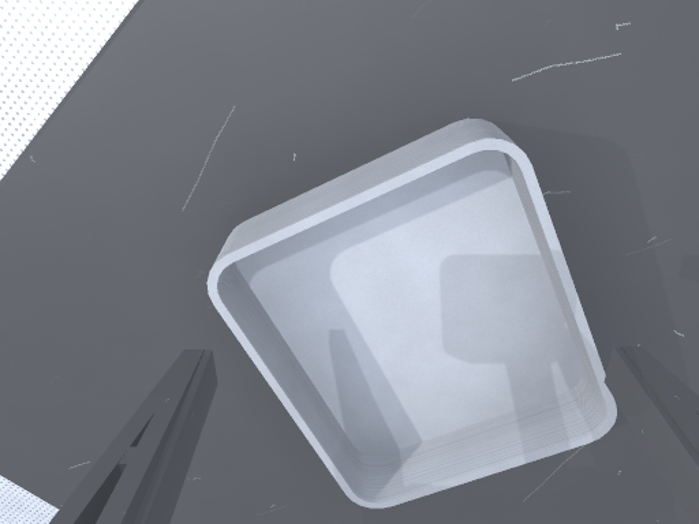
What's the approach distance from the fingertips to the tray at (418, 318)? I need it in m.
about 0.099m
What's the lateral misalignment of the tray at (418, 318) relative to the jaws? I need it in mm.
right by 15mm
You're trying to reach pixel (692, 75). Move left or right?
right
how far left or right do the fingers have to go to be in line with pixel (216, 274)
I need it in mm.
left by 58mm
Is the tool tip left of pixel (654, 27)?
yep
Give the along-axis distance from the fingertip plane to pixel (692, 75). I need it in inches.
about 4.1in
